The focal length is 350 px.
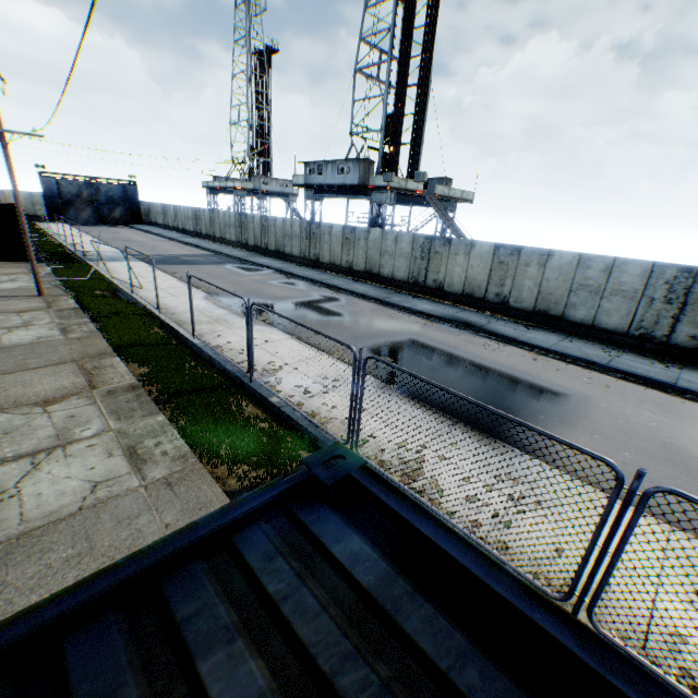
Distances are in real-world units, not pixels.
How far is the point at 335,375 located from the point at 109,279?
635 inches

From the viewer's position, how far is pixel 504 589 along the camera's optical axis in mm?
1318

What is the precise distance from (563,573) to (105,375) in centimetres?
1017

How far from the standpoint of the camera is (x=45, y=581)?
4.09m

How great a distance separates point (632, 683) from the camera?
1.07m

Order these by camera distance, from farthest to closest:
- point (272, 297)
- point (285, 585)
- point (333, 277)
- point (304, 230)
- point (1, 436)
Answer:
point (304, 230), point (333, 277), point (272, 297), point (1, 436), point (285, 585)

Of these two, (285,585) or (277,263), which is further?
(277,263)

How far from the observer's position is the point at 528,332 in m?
15.3

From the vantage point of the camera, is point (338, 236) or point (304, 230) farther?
point (304, 230)

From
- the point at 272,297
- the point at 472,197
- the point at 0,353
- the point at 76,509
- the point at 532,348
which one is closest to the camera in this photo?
the point at 76,509

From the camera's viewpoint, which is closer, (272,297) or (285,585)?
(285,585)

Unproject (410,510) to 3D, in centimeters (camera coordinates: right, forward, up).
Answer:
(29, 164, -76)

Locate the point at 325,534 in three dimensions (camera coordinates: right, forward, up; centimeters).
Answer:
(-11, 161, -86)

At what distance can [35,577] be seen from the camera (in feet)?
13.5

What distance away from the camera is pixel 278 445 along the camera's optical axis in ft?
22.3

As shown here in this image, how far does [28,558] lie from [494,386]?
10.4 m

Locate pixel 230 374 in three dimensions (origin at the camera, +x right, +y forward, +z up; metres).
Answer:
(-3.27, 9.63, -0.71)

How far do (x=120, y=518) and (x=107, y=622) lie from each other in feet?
15.4

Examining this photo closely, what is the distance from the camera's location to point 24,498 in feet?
16.9

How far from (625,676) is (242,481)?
5.53 metres

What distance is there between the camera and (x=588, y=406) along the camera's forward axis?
965cm

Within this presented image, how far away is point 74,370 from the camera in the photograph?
29.3 ft

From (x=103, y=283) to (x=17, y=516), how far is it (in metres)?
16.3
